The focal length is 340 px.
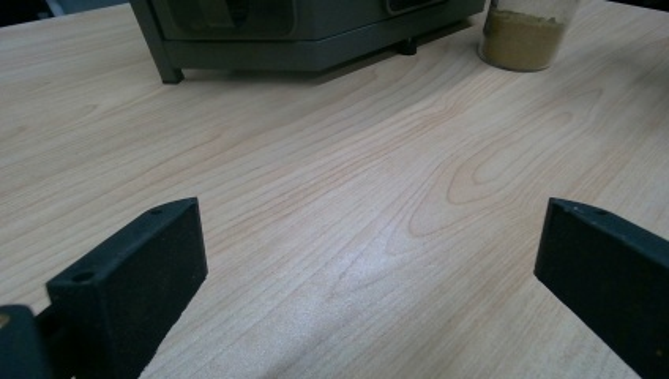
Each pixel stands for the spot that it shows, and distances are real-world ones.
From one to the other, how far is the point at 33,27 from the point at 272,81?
40.1 centimetres

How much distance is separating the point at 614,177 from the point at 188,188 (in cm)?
25.1

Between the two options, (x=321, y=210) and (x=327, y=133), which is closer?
(x=321, y=210)

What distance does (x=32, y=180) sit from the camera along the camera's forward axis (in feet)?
0.68

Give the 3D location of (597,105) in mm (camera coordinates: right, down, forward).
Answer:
(208, -67, 268)

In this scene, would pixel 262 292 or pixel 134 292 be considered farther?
pixel 262 292

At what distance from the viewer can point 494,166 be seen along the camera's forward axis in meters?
0.21

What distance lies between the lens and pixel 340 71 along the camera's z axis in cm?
32.7

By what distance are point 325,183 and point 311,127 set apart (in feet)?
0.22

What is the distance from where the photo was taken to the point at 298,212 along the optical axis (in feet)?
0.60

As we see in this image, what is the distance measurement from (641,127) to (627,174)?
0.224 feet

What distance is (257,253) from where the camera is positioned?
0.16 m

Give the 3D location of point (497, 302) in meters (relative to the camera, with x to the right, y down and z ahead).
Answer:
(0.067, 0.046, 0.141)

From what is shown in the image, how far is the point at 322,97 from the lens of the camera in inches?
11.30

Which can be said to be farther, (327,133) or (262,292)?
(327,133)

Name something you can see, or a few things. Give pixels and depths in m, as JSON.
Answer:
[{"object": "tan jar", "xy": [526, 35], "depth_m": 0.299}, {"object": "rack", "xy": [302, 32], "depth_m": 0.260}]

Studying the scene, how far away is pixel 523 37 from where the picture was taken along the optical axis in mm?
301

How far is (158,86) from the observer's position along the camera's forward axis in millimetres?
312
